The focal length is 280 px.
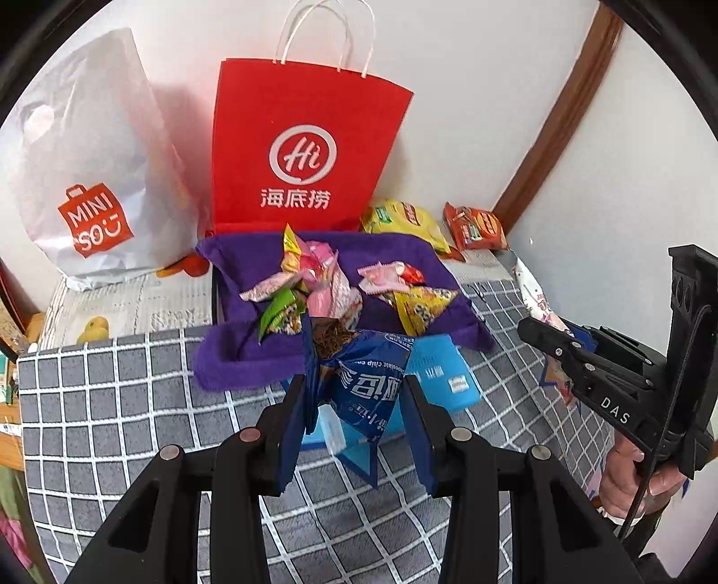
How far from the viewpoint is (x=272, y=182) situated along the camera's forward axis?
31.5cm

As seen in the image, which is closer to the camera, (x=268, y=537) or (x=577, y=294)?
(x=268, y=537)

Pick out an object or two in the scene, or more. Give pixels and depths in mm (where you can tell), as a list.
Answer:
- checked cover (112, 404)
- red paper bag (305, 157): 300 mm
- purple cloth (242, 359)
- white plastic bag (90, 179)
- blue packet (363, 386): 109 mm

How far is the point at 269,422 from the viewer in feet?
0.26

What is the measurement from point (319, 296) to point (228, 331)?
0.10m

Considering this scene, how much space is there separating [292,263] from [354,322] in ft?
0.34

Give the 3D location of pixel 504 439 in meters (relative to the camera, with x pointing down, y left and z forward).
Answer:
(0.163, -0.192, 0.291)

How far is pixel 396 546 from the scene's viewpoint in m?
0.18

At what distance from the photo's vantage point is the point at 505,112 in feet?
1.33

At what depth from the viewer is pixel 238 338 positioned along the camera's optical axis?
0.892 feet

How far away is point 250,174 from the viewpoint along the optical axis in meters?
0.29

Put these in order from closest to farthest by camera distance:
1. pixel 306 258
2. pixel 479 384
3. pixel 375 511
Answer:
1. pixel 375 511
2. pixel 306 258
3. pixel 479 384

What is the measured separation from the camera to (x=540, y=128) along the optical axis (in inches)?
17.71

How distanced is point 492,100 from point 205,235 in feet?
1.93

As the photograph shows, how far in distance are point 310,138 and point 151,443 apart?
0.37 m

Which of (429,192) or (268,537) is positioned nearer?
(268,537)

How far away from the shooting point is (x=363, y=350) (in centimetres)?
11.6

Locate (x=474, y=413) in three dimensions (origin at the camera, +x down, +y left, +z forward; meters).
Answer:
(0.127, -0.150, 0.307)
